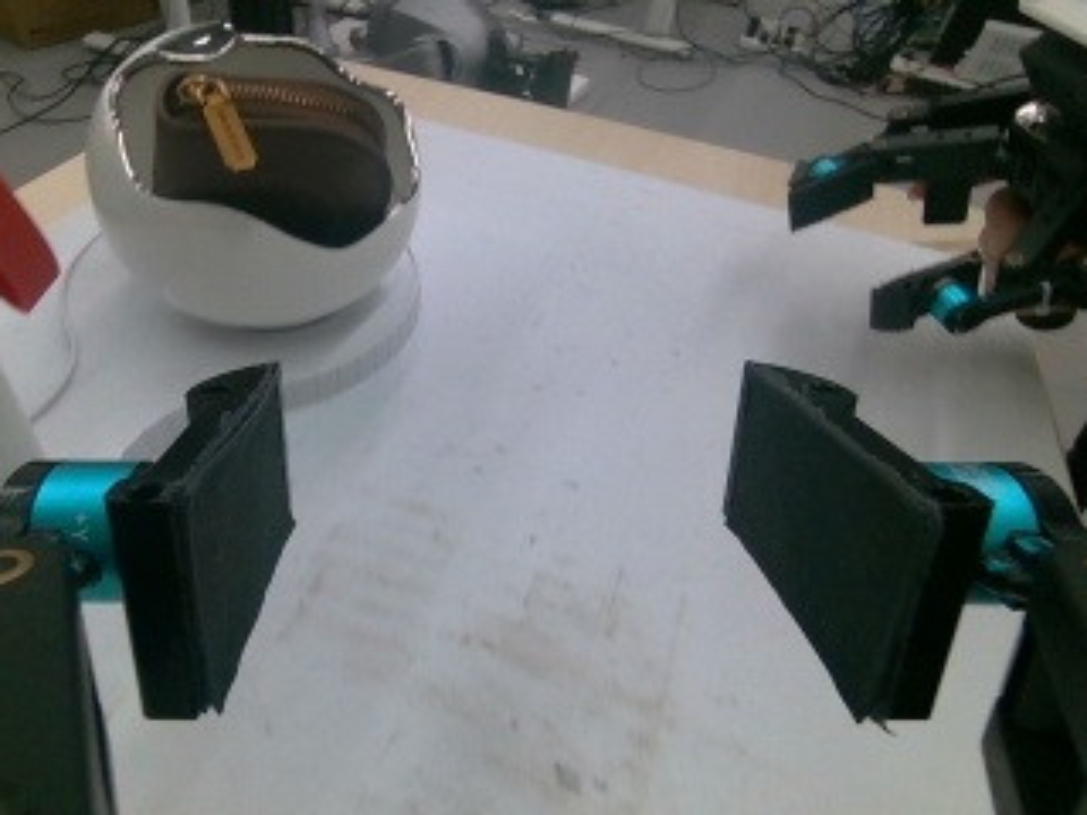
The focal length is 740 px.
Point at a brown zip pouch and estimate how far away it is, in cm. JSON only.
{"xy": [270, 144], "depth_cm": 24.0}
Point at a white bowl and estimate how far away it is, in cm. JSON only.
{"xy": [249, 256], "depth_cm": 27.0}
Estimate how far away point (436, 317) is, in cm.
36.0
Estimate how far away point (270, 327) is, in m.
0.32
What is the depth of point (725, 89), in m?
2.17
